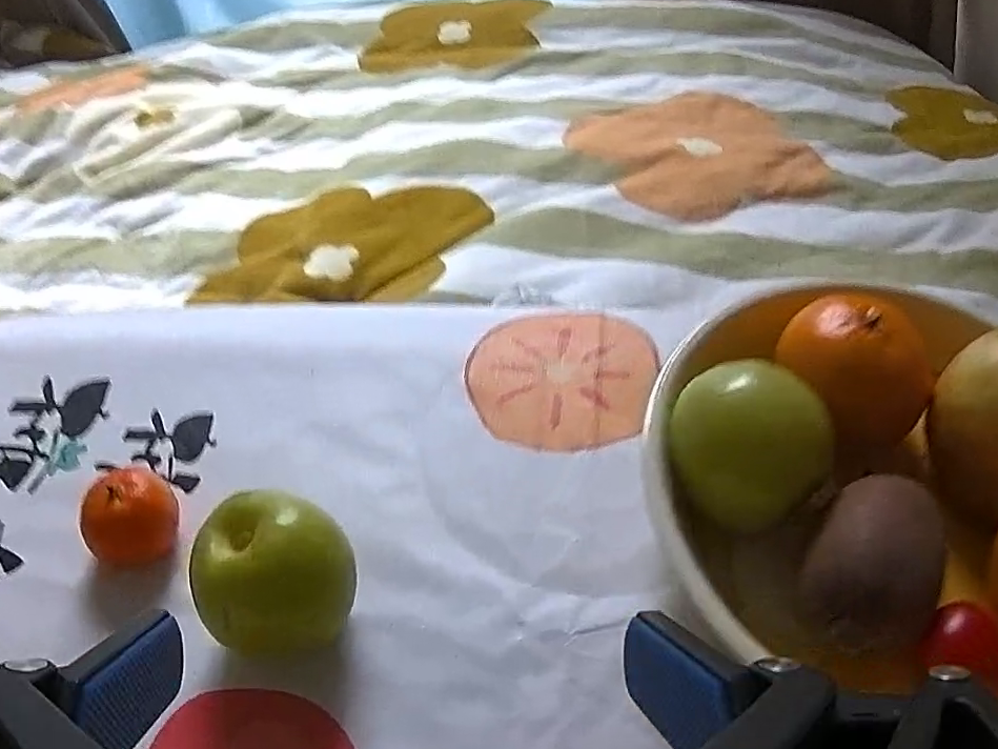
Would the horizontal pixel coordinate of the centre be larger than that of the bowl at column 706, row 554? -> no
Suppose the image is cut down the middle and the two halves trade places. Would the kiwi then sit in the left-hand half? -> yes
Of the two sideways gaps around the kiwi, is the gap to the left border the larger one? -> yes
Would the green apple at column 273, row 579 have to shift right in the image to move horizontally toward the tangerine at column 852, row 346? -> yes
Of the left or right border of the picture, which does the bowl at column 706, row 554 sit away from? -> left
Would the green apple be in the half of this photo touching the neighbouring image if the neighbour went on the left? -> yes
